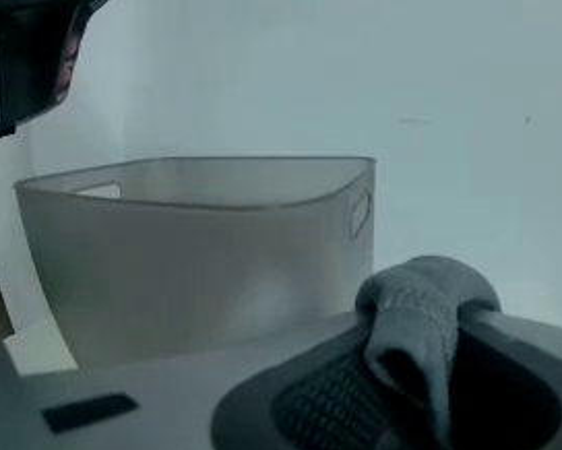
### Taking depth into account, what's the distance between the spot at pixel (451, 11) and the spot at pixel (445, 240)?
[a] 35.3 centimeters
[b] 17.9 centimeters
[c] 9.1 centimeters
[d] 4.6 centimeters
a

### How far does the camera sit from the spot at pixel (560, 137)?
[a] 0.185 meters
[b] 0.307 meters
b

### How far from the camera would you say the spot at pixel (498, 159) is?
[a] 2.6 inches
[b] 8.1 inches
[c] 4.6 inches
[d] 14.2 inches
d

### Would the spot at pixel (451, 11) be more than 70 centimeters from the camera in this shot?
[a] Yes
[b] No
b

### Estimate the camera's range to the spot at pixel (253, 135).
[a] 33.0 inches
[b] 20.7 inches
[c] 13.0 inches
b

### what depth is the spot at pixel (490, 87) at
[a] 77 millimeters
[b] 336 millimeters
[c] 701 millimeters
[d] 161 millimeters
b

